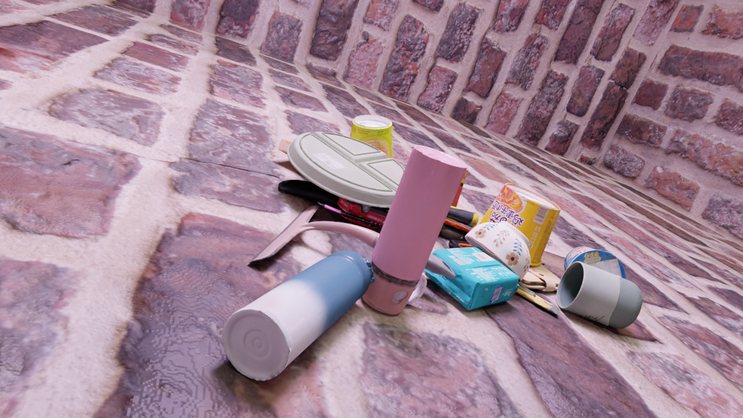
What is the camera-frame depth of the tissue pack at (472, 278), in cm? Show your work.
Edge pixels: (436, 249), (505, 301)
Real span parallel to the image plane ≈ 12.6 cm
Span in the image = √((505 - 436)² + (301 - 249)²) = 86 px
Focal length ≈ 530 px
Distance from the camera = focal length × real span / span in the image = 530 × 12.6 / 86 = 77.7 cm
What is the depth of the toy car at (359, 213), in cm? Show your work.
Edge pixels: (337, 205), (386, 217)
Real span parallel to the image plane ≈ 8.3 cm
Span in the image = √((386 - 337)² + (217 - 205)²) = 50 px
Distance from the camera = focal length × real span / span in the image = 530 × 8.3 / 50 = 88.0 cm
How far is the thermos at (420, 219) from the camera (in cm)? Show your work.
Edge pixels: (443, 152), (380, 312)
Real span parallel to the image plane ≈ 20.4 cm
Span in the image = √((443 - 380)² + (312 - 152)²) = 172 px
Distance from the camera = focal length × real span / span in the image = 530 × 20.4 / 172 = 62.9 cm
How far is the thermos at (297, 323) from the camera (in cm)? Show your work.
Edge pixels: (234, 367), (357, 253)
Real span parallel to the image plane ≈ 16.9 cm
Span in the image = √((357 - 234)² + (367 - 253)²) = 168 px
Distance from the camera = focal length × real span / span in the image = 530 × 16.9 / 168 = 53.3 cm
